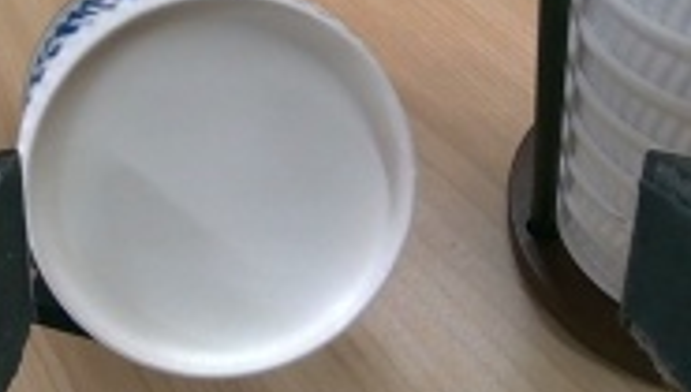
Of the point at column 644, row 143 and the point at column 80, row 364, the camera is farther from the point at column 80, row 364.
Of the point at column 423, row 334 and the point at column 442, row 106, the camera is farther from the point at column 442, row 106.
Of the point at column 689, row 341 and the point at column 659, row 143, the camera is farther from the point at column 659, row 143.
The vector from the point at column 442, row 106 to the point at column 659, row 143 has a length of 5 inches.
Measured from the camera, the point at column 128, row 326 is 6 inches away.
